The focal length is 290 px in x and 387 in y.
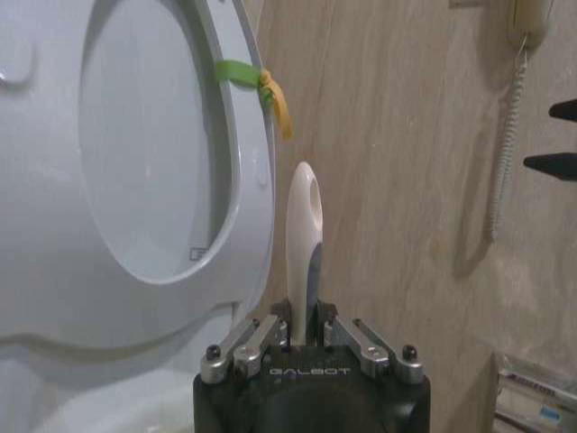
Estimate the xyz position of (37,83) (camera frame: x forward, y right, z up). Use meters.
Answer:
(0.229, -0.203, 0.080)

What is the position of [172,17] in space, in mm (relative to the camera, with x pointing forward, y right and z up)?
(404, -169, 210)

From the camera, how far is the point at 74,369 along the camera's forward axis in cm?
29.8

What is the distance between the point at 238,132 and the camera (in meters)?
0.423

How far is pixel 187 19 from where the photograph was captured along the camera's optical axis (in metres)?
0.415

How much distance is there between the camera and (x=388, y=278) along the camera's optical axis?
2.230 feet

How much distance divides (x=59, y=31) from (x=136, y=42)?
0.127m

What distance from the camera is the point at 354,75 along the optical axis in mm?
768

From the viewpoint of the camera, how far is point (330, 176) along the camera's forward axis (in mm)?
774

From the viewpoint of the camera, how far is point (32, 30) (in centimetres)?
23.0

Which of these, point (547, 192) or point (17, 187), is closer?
point (17, 187)

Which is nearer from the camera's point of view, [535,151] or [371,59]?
[535,151]

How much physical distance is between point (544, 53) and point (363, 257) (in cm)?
46.8

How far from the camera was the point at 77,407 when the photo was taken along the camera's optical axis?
0.306 meters

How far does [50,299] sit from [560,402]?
2.153 ft

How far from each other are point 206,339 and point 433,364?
474 mm

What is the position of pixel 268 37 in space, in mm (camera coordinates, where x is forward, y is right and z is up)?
(922, -81, 430)

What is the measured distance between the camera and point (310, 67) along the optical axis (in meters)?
0.835

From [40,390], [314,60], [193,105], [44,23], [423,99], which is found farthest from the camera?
[314,60]

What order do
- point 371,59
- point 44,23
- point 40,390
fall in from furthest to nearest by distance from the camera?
point 371,59, point 40,390, point 44,23

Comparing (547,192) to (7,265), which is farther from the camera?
(547,192)

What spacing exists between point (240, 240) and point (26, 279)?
0.239 m

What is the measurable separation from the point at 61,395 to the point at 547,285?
0.743 meters
